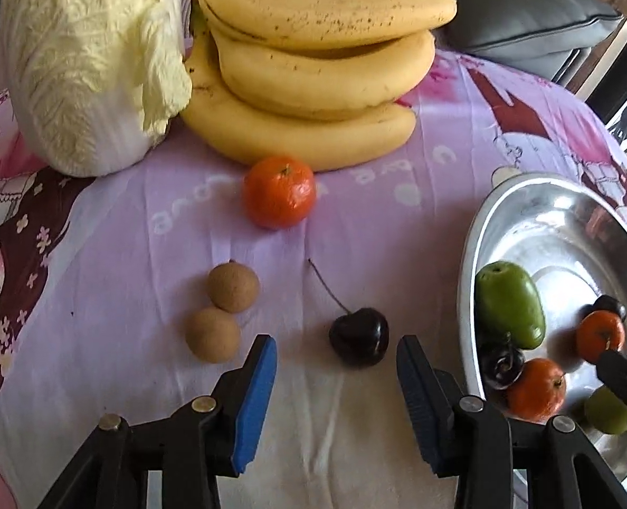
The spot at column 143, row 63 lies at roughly 4 inches from the camera.
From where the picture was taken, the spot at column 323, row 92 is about 6 inches away.
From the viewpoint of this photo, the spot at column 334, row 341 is 6 inches away.
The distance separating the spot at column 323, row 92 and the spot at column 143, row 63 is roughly 4 inches.
